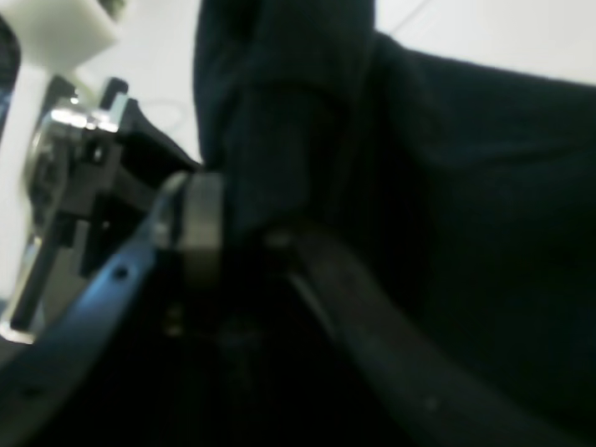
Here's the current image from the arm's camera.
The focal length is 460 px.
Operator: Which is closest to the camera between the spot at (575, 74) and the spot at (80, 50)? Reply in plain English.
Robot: For the spot at (575, 74) versus the spot at (80, 50), closer to the camera is the spot at (80, 50).
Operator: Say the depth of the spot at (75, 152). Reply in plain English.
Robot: The spot at (75, 152) has a depth from the camera of 6.4in.
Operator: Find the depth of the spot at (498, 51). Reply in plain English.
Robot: Measured from the camera, the spot at (498, 51) is 8.2in away.
